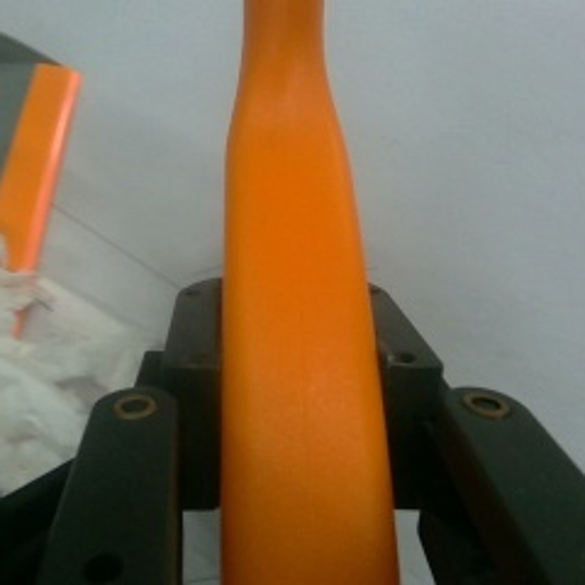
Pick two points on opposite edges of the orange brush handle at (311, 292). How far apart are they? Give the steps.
True size ~ 2.2 cm
Opposite edges: (225, 292), (366, 292)
Apparent size = 366 - 225 = 141 px
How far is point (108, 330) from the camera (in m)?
0.157
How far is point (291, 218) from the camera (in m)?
0.088
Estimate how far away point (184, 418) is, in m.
0.078
